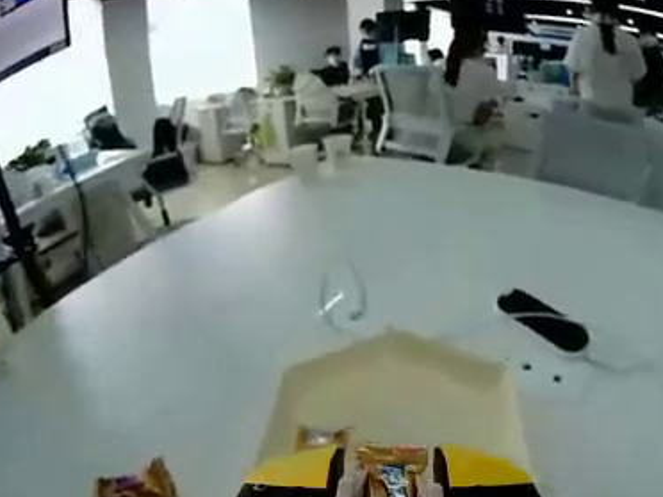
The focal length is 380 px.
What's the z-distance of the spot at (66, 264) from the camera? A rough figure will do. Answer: 225 centimetres.
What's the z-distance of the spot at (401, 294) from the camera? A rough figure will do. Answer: 46 centimetres.
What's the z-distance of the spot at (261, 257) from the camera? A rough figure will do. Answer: 59 centimetres.
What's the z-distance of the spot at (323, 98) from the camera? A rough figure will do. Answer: 332 centimetres.
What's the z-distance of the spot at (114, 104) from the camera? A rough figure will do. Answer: 398 centimetres.
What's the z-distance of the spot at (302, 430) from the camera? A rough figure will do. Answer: 28 centimetres.
